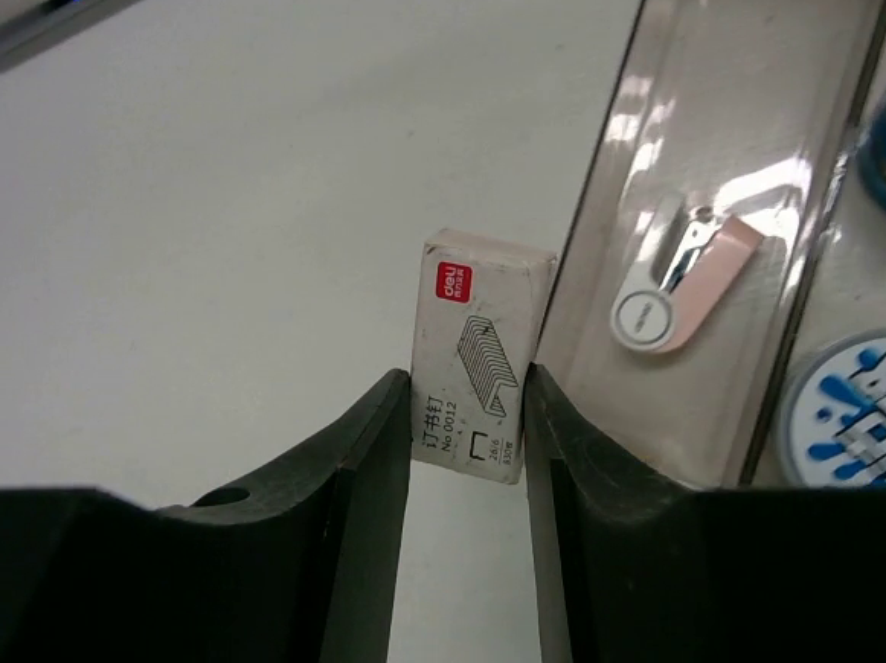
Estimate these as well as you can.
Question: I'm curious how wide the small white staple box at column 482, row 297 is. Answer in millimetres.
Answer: Close to 27 millimeters.

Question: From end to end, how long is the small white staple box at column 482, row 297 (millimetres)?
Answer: 54 millimeters or so.

